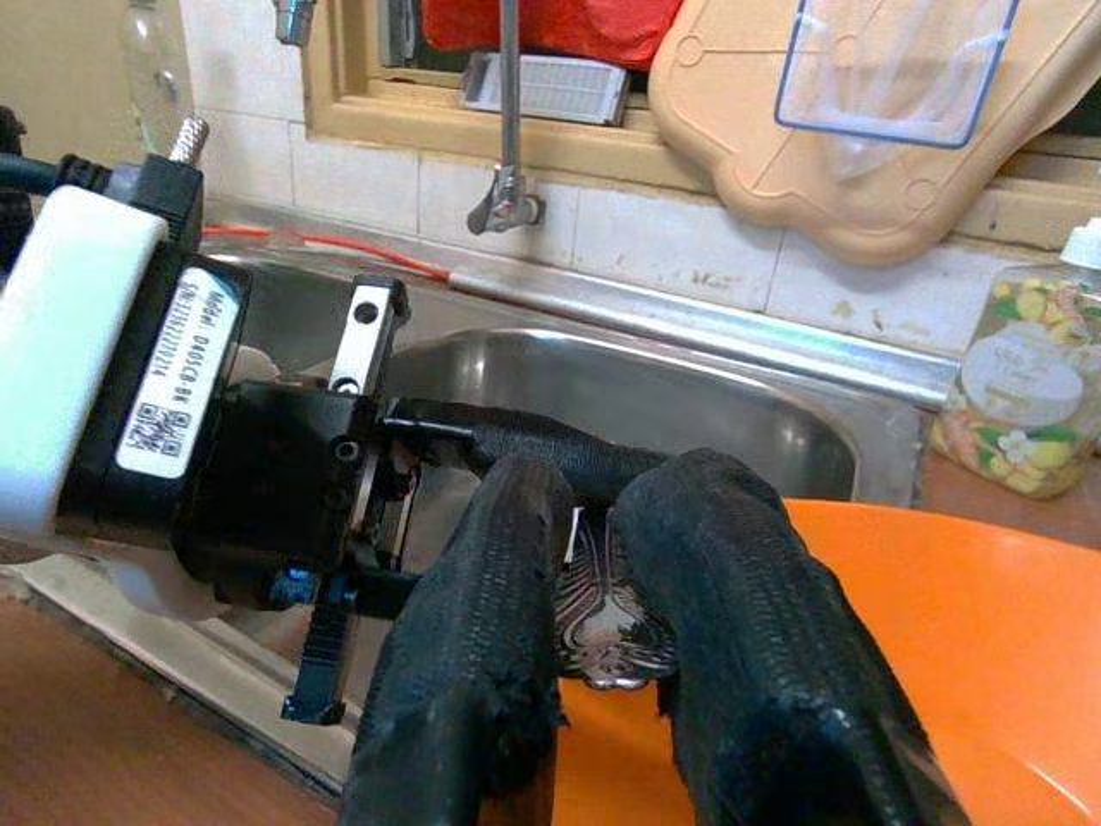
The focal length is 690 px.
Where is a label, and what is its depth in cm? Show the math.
Location: (172, 372)
Edges: (147, 473), (214, 278)
Span in pixels = sqrt((214 - 147)^2 + (473 - 278)^2) = 206 px
Real span ≈ 3.1 cm
Depth = focal length * real span / span in pixels = 690 * 3.1 / 206 = 10.4 cm
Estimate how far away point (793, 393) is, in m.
0.497
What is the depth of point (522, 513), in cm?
8.0
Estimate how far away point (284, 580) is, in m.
0.143
